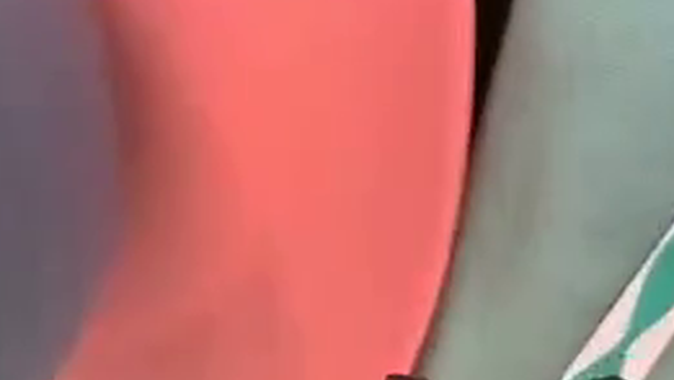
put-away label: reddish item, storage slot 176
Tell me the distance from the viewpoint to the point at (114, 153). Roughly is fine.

16 centimetres.

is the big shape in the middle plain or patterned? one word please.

plain

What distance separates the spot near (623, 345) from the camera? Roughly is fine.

12 centimetres.

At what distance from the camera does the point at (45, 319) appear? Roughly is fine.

14 centimetres.

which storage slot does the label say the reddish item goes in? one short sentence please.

it goes in storage slot 176.

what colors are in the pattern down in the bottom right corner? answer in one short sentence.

it's green with a pale pinkish white.

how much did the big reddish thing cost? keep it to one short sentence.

i can't tell its price from the photo.

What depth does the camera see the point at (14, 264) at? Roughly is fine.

13 centimetres.

